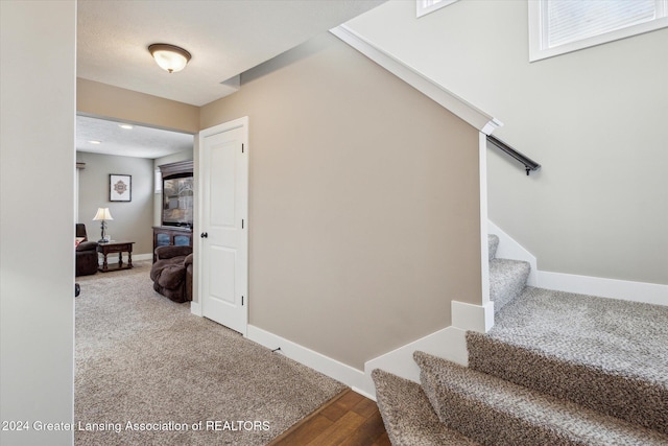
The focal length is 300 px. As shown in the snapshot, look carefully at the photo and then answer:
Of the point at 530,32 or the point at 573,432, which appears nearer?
the point at 573,432

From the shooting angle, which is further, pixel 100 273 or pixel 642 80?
pixel 100 273

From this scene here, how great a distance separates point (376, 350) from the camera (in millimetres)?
2051

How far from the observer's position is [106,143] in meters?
6.00

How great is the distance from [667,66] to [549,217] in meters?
1.09

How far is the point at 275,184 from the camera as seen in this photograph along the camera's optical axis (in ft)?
8.94

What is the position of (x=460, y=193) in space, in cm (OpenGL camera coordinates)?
(70, 16, -167)

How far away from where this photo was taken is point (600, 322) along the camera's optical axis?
167cm

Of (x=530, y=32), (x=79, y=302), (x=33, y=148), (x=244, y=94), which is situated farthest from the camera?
(x=79, y=302)

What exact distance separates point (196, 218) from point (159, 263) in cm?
159

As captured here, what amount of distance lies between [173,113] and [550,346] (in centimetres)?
382

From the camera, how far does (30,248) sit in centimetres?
106

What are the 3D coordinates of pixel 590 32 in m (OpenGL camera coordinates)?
(1.75, 1.30, -2.08)

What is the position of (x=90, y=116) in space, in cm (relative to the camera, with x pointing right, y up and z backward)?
(-231, 101, -288)

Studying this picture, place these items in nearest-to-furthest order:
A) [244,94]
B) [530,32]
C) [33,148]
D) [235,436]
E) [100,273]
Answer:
1. [33,148]
2. [235,436]
3. [530,32]
4. [244,94]
5. [100,273]

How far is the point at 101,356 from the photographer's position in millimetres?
2562

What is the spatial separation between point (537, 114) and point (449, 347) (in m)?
1.86

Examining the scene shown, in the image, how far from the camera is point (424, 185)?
1824 mm

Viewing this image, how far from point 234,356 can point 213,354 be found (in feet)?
0.64

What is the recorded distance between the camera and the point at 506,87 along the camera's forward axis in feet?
8.00

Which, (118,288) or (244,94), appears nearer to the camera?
(244,94)

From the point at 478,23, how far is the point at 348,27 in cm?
124

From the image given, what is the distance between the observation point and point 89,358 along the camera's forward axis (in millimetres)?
2527
